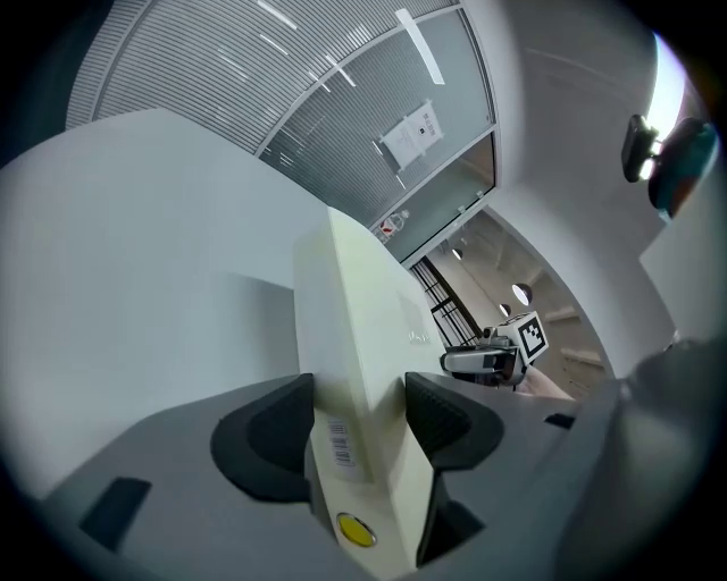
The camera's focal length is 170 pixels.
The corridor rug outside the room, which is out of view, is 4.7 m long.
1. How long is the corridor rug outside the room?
The corridor rug is 4.7 m long.
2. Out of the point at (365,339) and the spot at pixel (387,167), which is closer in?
point at (365,339)
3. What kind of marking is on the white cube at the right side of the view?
It has a black and white square pattern, like a fiducial marker.
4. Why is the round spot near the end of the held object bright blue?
It's yellow, not blue.
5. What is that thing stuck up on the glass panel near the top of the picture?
It looks like a white paper sign with some dark print on it.
